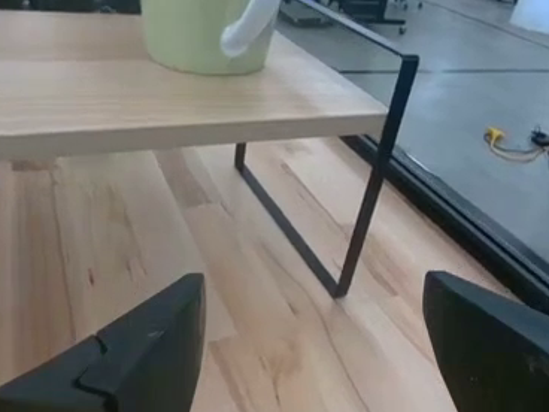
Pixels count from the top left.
the point at (75, 85) or the point at (439, 155) in front: point at (75, 85)
farthest of the point at (41, 167) and the point at (5, 291): point at (41, 167)
the point at (452, 185) to the point at (369, 247) depth separation (cm): 193.1
